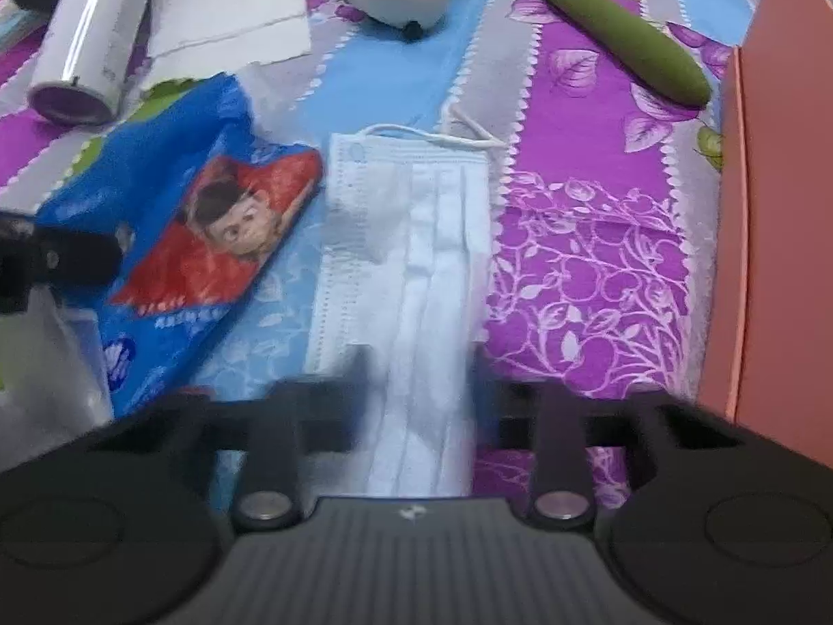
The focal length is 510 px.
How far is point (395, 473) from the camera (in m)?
0.135
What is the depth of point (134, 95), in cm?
26.5
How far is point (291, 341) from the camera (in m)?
0.170
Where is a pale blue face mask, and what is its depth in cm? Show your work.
Position in the image: (405, 261)
Endpoints: (315, 300), (483, 316)
Apparent size = sqrt((483 - 315)^2 + (316 - 300)^2) = 169 px
Real size: about 5.8 cm
Distance from the camera = focal length * real size / apparent size = 510 * 5.8 / 169 = 17.5 cm
